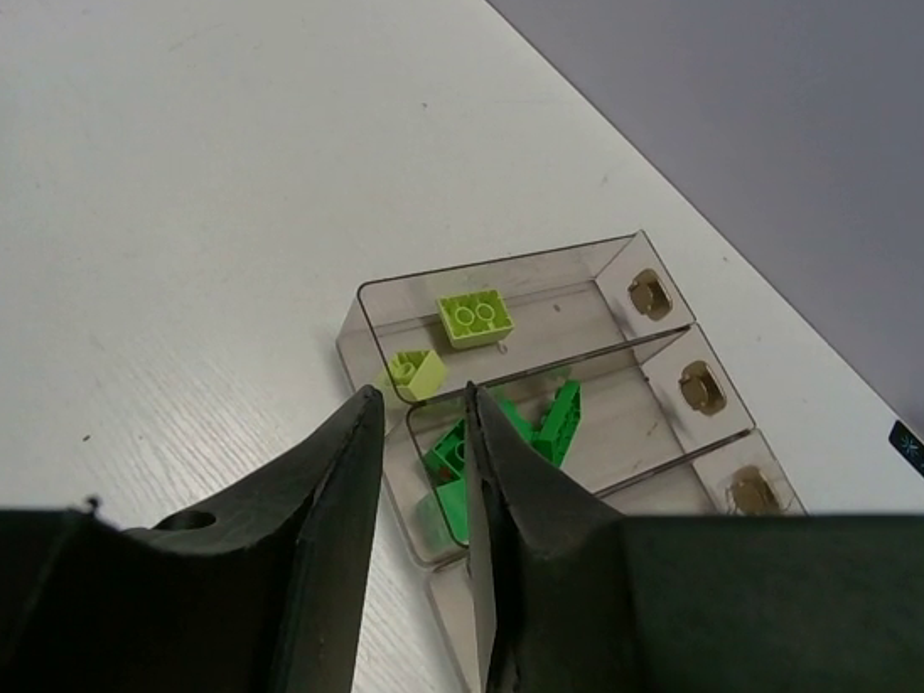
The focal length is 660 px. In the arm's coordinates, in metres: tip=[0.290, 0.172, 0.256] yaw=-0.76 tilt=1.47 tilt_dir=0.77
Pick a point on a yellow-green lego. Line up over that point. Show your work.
Yellow-green lego: at (478, 319)
Going straight down, the gripper lands at: (269, 596)
Error right in the picture ≈ 0.106 m
Error up in the picture ≈ 0.177 m
Picture right, in the arm's axes = (cos(yaw), sin(yaw)) = (cos(-0.76), sin(-0.76)) = (0.725, -0.689)
Picture up, in the arm's axes = (-sin(yaw), cos(yaw)) = (0.689, 0.725)
Move = error right × picture right + error up × picture up = 0.106 × (0.725, -0.689) + 0.177 × (0.689, 0.725) = (0.199, 0.055) m
New position = tip + move = (0.290, 0.172) + (0.199, 0.055) = (0.489, 0.227) m
Distance to move = √(0.199² + 0.055²) = 0.206 m
Lined up to begin with (within 0.02 m)? 0.206 ≥ 0.02, so no
